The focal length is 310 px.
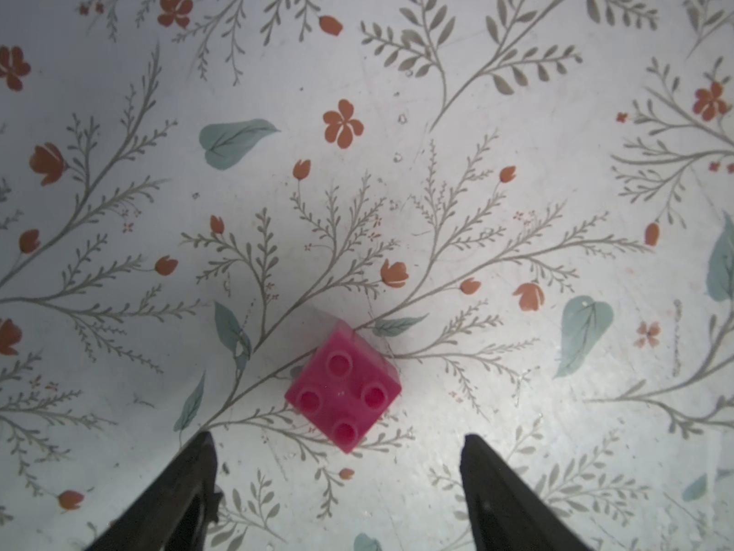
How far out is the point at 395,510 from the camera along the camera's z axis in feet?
0.44

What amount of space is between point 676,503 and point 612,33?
18.0 cm

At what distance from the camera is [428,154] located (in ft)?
0.42

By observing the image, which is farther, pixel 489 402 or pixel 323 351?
pixel 489 402

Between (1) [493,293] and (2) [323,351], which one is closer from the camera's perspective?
(2) [323,351]

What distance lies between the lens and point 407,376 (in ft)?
0.43

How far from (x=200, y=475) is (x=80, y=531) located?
121 millimetres

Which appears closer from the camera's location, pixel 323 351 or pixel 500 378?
pixel 323 351

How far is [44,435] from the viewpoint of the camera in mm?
130

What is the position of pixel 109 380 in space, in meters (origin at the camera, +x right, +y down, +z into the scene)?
(-0.114, 0.043, 0.129)

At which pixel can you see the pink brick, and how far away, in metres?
(343, 396), 0.109 metres

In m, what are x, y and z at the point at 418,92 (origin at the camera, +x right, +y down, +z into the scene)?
(0.020, -0.068, 0.125)

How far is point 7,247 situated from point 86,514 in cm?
11.8

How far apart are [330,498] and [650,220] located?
0.17m

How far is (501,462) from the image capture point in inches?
3.30

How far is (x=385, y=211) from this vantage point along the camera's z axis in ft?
0.42

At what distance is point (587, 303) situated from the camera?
0.13m

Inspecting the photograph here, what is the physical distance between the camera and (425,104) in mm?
126
